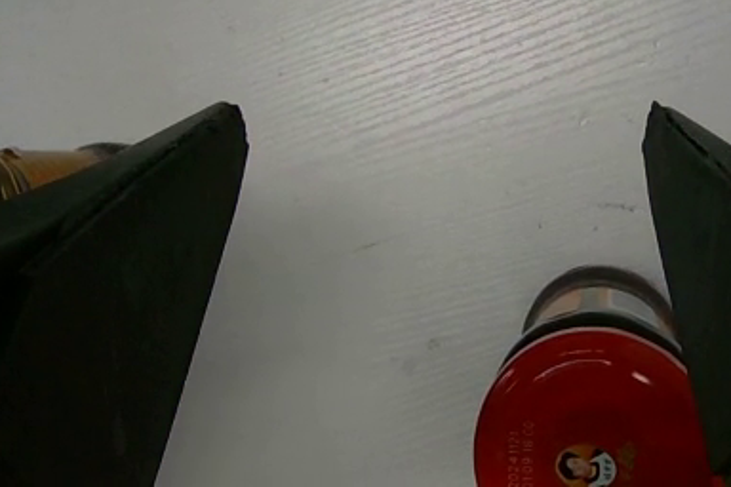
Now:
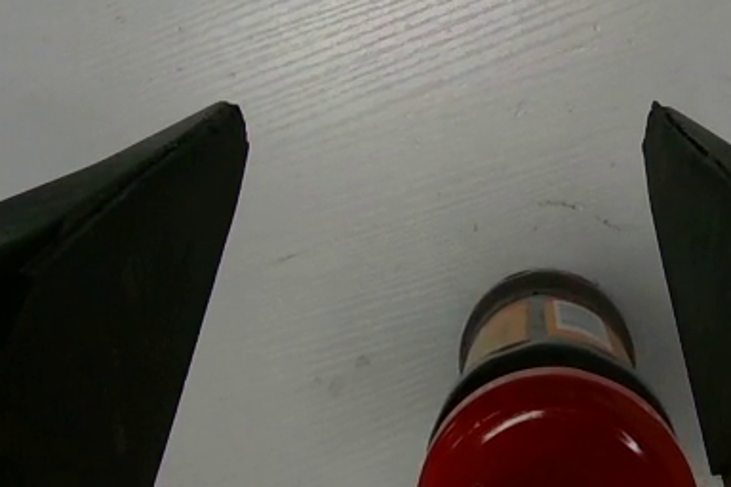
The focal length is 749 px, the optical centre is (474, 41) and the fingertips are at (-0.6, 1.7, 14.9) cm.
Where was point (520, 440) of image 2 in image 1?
[564, 383]
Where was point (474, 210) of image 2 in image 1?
[539, 209]
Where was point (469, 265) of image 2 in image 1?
[533, 260]
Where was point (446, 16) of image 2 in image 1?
[518, 31]
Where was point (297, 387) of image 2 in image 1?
[374, 365]
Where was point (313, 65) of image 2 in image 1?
[397, 73]
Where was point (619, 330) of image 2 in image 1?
[666, 316]
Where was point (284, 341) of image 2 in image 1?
[363, 322]
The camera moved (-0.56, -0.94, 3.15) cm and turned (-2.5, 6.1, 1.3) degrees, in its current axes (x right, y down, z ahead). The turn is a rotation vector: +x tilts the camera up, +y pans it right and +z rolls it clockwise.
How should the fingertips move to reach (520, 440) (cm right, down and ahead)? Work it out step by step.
Same point in image 1: (564, 383)
Lens distortion: small
Without the rotation = (564, 383) rotated by (2.5, -6.1, -1.3) degrees = (490, 341)
Parallax in y = 341 − 440 = -99 px
Pixels from centre = 341 − 41 = 300 px
Depth = (focal length × move down − pixels from centre × move ahead) ÷ parallax = (749 × (-0.94) − 300 × 3.15) ÷ (-99) = (-704.06 − 945) ÷ (-99) = -1649.06 ÷ (-99) = 16.7 cm
Right of the camera = (x − centre x) × depth ÷ focal length = (520 − 474) × 16.7 ÷ 749 = 1.0 cm
Down from the camera = (y − centre y) × depth ÷ focal length = (440 − 41) × 16.7 ÷ 749 = 8.9 cm
From the fingertips = (right, down, depth) − fingertips = (1.0, 8.9, 16.7) − (-0.6, 1.7, 14.9) = (1.6, 7.2, 1.8) cm
If I closed now, would that point be between the fingertips? no
